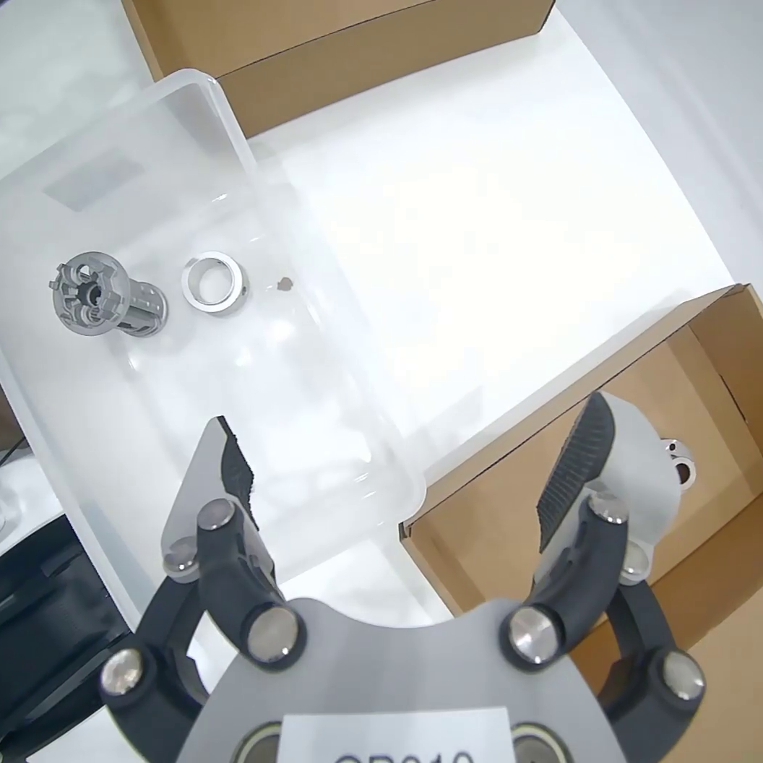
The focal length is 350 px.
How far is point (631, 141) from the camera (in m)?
0.319
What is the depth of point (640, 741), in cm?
5.3
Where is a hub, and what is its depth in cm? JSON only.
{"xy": [101, 295], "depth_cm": 23.1}
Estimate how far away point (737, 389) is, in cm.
28.7
